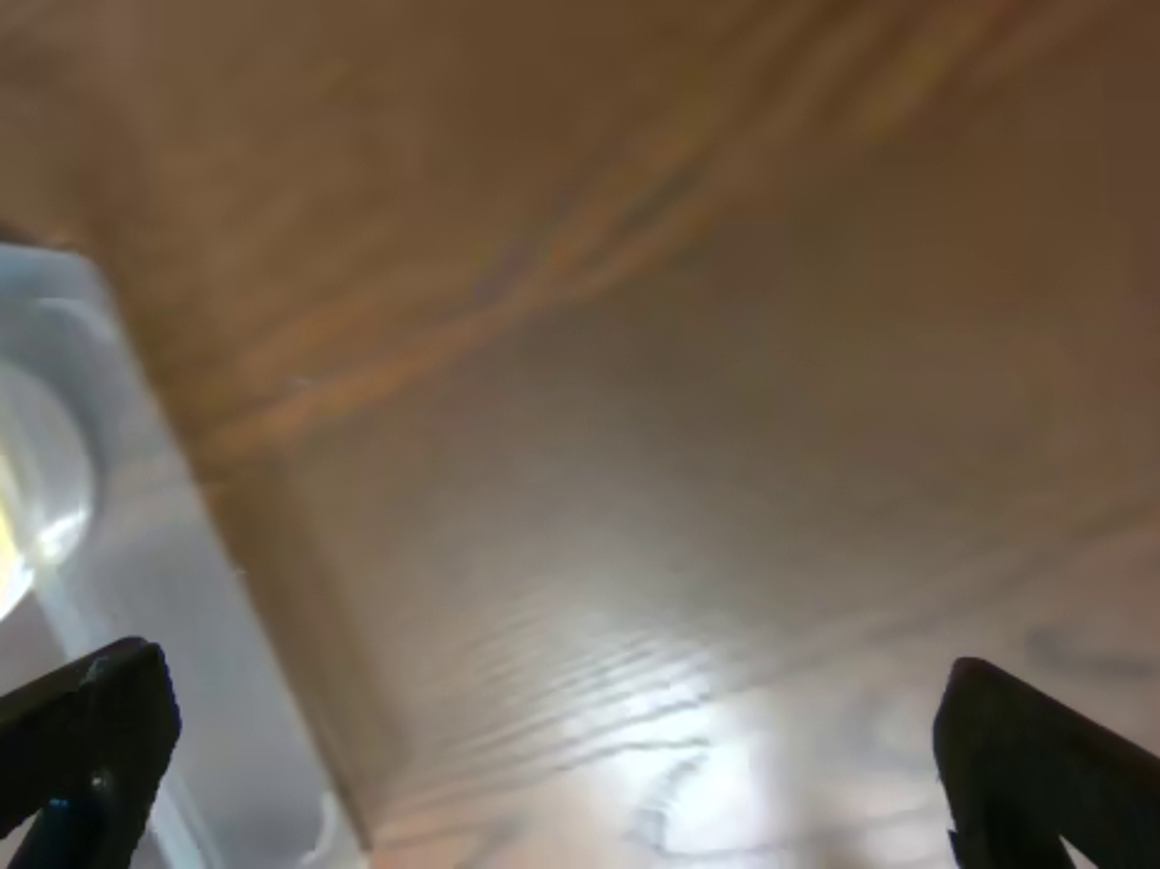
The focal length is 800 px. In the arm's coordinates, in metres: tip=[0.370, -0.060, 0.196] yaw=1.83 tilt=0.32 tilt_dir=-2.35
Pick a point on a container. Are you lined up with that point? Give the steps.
Container: pixel (198, 673)
Where the gripper would land: (642, 433)
Gap right in the image: about -0.192 m
Gap up in the image: about -0.114 m
Image right, in the arm's axes = (cos(yaw), sin(yaw)) = (cos(1.83), sin(1.83)) = (-0.256, 0.967)
Image up, in the arm's axes = (-sin(yaw), cos(yaw)) = (-0.967, -0.256)
Move = gap right * image right + gap up * image up = -0.192 * (-0.256, 0.967) + (-0.114) * (-0.967, -0.256) = (0.159, -0.156) m
New position = tip + move = (0.370, -0.060) + (0.159, -0.156) = (0.529, -0.216) m
Distance to move = sqrt(0.159^2 + (-0.156)^2) = 0.223 m
Lined up (within 0.02 m)? 0.223 >= 0.02, so no
